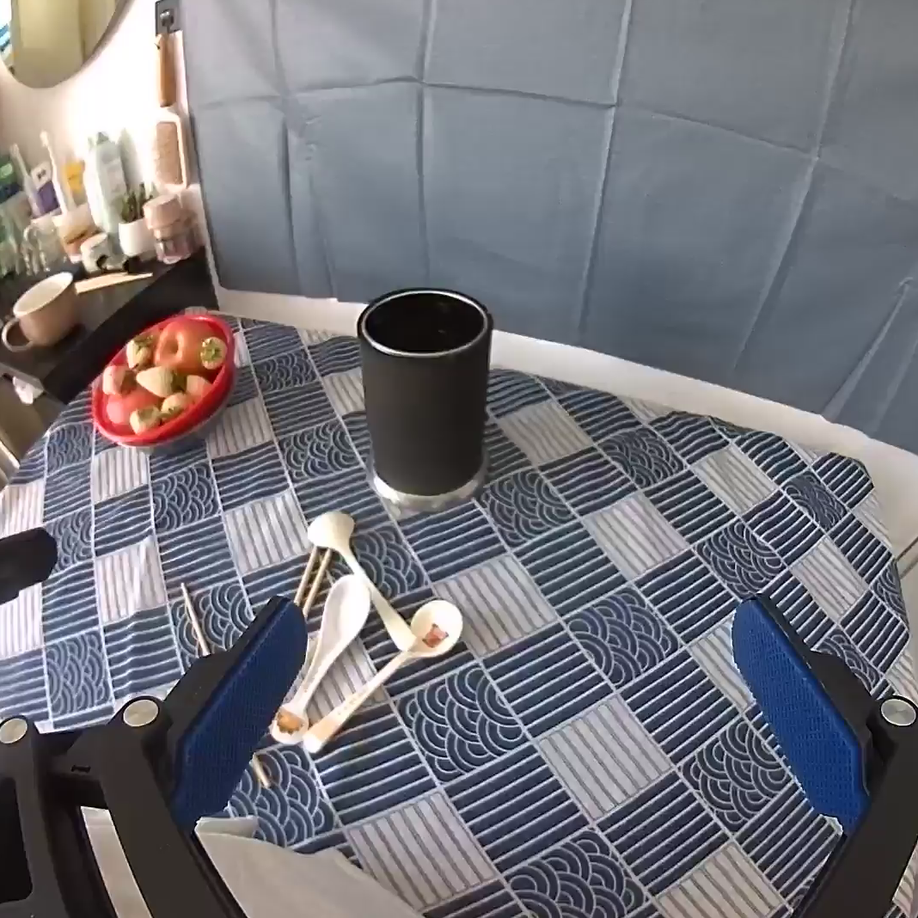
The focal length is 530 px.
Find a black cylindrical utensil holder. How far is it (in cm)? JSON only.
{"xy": [435, 376], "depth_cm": 37.7}
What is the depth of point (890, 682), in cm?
36.4
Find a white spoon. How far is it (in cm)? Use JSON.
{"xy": [349, 601], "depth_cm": 37.6}
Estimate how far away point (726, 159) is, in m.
0.438
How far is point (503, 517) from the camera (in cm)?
47.0
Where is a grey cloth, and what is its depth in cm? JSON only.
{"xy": [736, 135], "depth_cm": 41.8}
